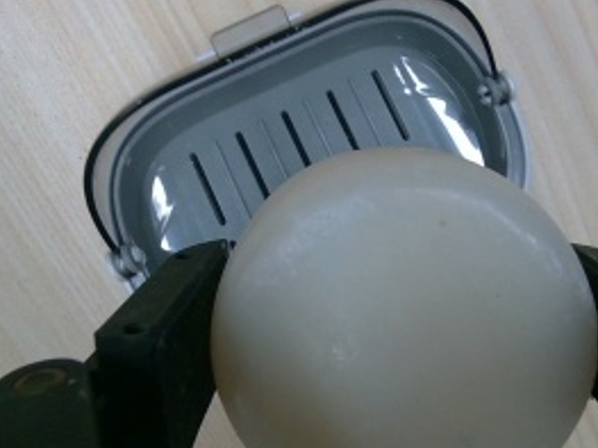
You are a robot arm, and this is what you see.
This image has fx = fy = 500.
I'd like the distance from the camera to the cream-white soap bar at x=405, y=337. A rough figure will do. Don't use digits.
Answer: seventy-three millimetres
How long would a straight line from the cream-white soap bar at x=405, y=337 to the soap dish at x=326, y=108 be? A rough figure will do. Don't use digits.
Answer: one hundred twenty-six millimetres
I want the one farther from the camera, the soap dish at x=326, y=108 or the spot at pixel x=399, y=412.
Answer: the soap dish at x=326, y=108
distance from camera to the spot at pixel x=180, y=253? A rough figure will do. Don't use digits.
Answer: ninety-five millimetres
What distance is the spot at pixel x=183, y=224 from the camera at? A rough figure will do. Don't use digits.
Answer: one hundred eighty-nine millimetres
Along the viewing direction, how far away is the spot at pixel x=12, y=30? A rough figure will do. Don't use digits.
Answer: one hundred eighty-seven millimetres
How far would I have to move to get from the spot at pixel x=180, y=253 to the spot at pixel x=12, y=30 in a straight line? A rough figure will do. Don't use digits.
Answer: one hundred forty-one millimetres
